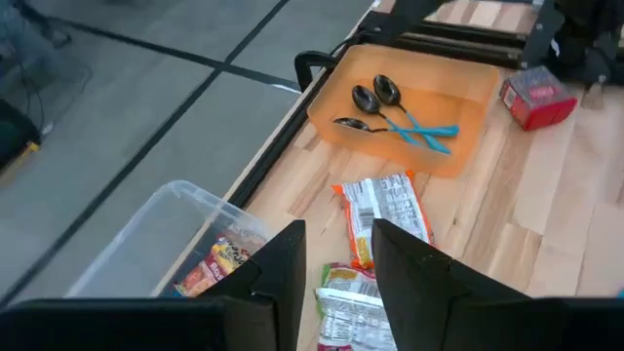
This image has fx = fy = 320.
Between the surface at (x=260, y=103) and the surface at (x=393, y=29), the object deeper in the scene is the surface at (x=260, y=103).
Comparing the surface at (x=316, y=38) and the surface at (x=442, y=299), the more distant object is the surface at (x=316, y=38).
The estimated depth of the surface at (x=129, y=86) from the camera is 235 cm.
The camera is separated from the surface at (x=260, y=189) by 53 cm.
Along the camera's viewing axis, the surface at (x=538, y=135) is 48 cm out.
